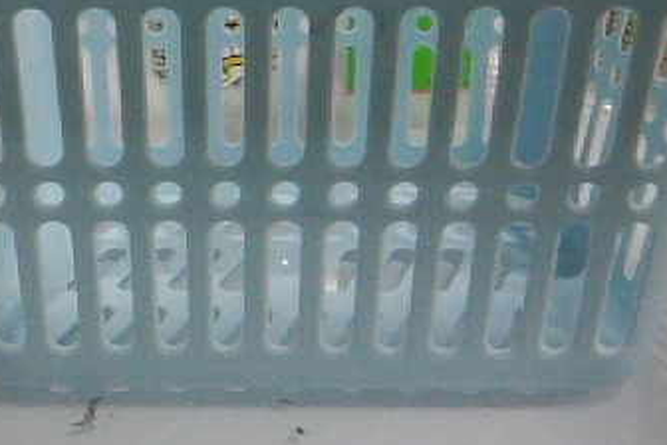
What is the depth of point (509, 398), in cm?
36.2
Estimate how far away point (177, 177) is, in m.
0.312
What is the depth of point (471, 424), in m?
0.350
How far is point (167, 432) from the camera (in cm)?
34.9
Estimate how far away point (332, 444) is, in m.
0.340
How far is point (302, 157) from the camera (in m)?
0.308
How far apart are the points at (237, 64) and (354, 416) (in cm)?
14.3
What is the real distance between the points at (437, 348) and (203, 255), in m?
0.090
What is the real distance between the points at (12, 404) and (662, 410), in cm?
23.7
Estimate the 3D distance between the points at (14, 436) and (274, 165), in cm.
13.6
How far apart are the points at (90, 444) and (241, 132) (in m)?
0.126
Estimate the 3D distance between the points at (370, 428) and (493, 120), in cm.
12.3
